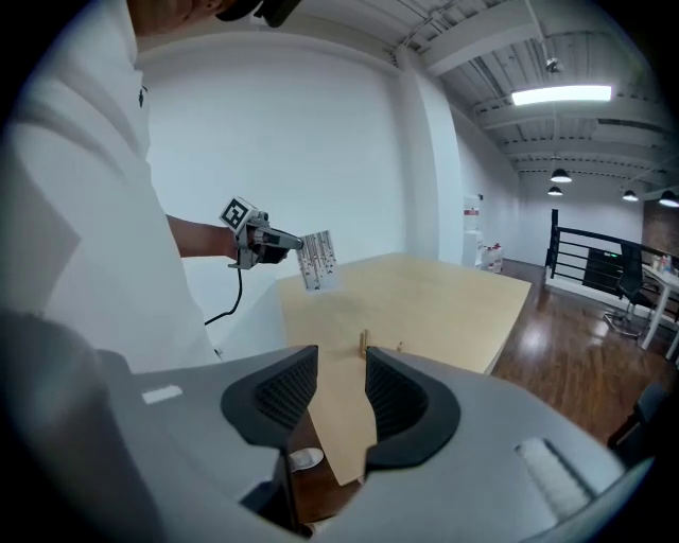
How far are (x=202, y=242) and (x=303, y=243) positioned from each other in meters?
0.234

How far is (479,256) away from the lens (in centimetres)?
162.7

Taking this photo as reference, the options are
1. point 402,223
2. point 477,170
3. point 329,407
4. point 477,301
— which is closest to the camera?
point 329,407

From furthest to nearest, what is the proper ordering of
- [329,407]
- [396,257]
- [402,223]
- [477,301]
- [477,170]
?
[477,170]
[402,223]
[396,257]
[477,301]
[329,407]

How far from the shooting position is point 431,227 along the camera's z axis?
1.249 meters

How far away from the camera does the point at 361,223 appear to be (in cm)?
115.4

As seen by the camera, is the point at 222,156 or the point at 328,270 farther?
the point at 222,156

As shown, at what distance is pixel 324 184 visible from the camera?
976 millimetres

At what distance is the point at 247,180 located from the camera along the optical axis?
0.781 m

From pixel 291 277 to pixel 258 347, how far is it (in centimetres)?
57.4

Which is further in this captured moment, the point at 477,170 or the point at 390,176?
the point at 477,170

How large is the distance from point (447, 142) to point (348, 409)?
6.210 feet

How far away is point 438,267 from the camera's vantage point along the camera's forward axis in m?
0.811

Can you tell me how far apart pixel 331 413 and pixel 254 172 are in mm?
1101

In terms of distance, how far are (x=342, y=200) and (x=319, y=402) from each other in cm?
108.3

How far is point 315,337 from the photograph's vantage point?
1.324 ft

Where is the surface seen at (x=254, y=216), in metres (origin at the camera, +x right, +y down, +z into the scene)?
(-0.194, -0.117, 0.322)

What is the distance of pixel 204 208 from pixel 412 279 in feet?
3.827

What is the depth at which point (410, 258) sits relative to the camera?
1.060 m

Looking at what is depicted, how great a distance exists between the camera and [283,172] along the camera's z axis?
856 millimetres

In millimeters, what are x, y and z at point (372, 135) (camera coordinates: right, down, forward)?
(246, -1057, 1034)

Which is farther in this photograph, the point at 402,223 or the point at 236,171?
the point at 402,223

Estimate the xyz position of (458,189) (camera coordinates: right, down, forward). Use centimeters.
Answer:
(112.3, -77.0, 124.4)
